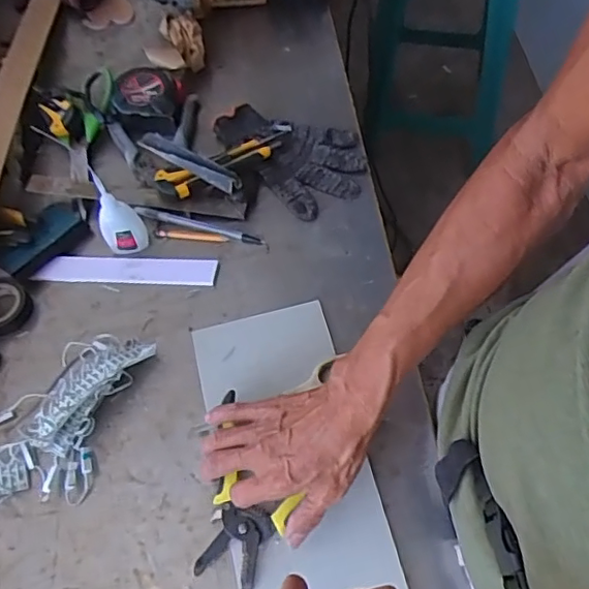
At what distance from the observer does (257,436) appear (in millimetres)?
474

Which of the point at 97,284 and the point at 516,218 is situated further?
the point at 97,284

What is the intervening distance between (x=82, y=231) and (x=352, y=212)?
0.314m

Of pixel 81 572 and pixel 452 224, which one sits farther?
pixel 81 572

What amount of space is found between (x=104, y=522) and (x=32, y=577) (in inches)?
2.79

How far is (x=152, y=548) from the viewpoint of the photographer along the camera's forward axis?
51.6 centimetres

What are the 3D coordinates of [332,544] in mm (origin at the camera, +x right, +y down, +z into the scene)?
(33, 215, 496)

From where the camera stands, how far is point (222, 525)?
0.516 metres

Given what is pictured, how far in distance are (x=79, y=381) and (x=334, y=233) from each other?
310 millimetres

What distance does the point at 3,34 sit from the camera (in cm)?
92.9

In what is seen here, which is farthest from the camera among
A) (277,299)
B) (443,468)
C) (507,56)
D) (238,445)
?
(507,56)

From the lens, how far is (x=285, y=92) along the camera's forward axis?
0.770 metres

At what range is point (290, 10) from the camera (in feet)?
2.777

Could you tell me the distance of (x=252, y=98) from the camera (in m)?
0.764

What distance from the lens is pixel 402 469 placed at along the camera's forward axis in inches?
20.77

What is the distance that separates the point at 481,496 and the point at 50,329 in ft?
1.556

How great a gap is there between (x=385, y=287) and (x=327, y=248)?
3.16 inches

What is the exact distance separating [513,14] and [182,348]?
1232 mm

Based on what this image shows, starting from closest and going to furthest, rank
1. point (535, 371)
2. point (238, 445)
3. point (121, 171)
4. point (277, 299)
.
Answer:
point (535, 371) < point (238, 445) < point (277, 299) < point (121, 171)

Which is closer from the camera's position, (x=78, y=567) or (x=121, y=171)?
(x=78, y=567)

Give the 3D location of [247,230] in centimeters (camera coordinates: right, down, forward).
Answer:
(-5.3, -7.3, 67.9)

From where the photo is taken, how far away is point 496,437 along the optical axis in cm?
34.1

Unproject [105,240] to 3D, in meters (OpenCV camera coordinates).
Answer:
(-0.206, -0.059, 0.661)
